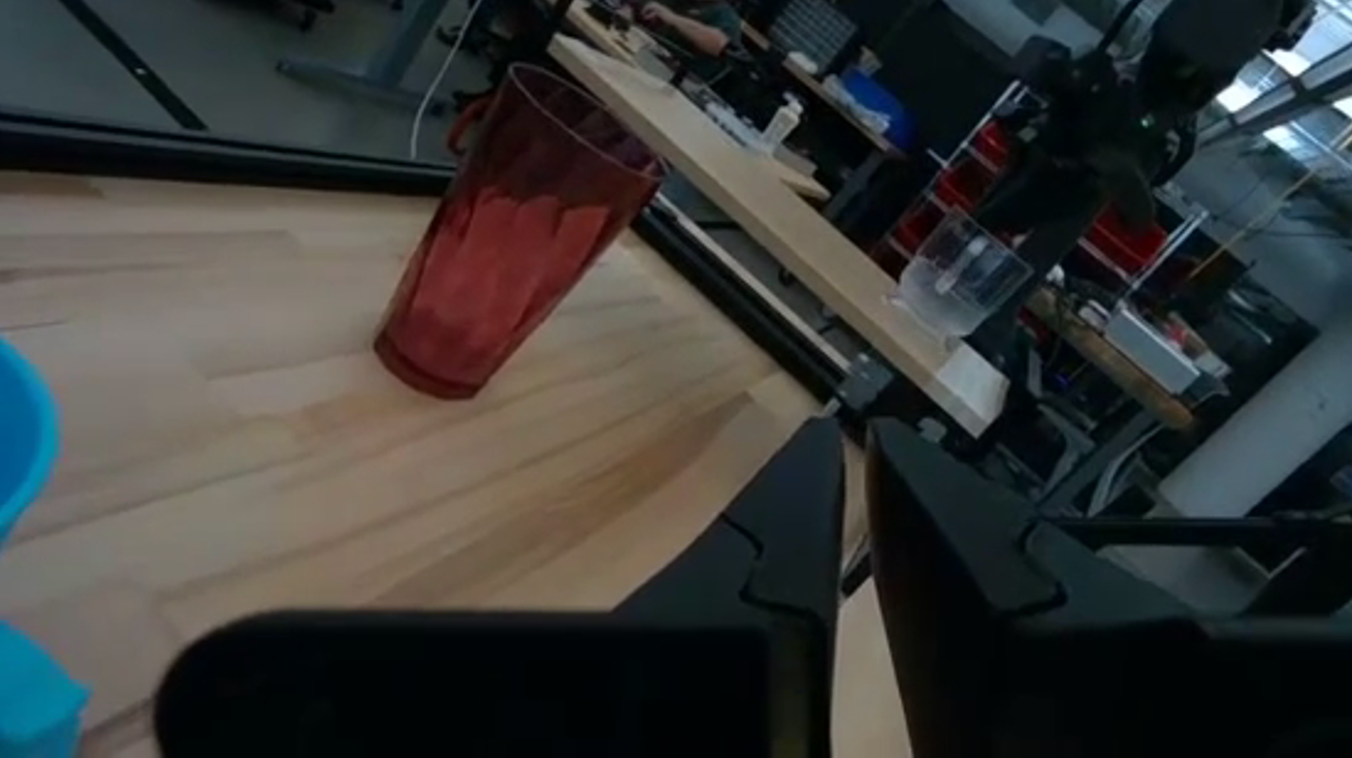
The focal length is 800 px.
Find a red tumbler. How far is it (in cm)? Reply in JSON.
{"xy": [557, 180], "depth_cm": 36.3}
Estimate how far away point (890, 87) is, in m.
4.450
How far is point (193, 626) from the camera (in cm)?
24.7
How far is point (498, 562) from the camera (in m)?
0.352
